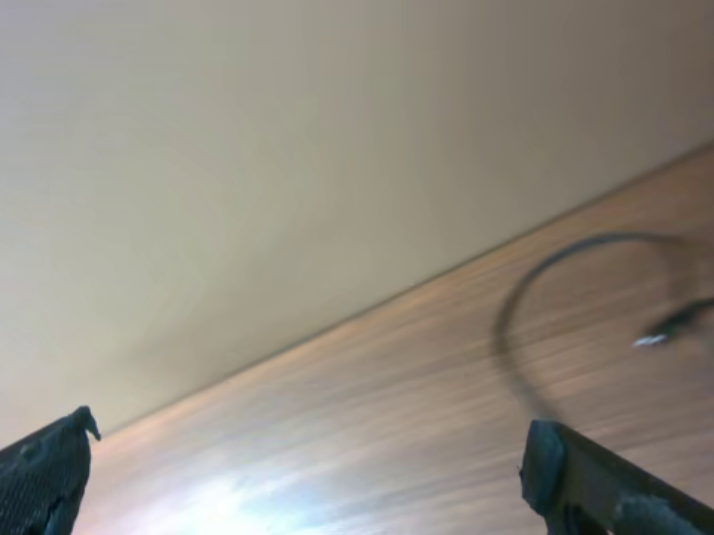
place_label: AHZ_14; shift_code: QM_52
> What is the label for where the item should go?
The item should go to the place labelled AHZ_14.
> Can you tell how far the surface at (524, 173) is from the camera in metres? Digits only.
0.517
> What is the direct line distance between the pale wall at (214, 164) and the surface at (241, 262) in metres? Digits only.
0.136
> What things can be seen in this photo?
A dark cable with a metal-tipped plug, a wooden-looking surface, a pale wall and two dark gripper fingertips are in view.
> Find the distance between the pale wall at (214, 164) and the camera. [metres] Digits only.
0.430
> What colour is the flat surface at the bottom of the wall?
The surface is brown.
> need distance the surface at (702, 30) to the surface at (87, 458)
[metres] Digits only.
0.538
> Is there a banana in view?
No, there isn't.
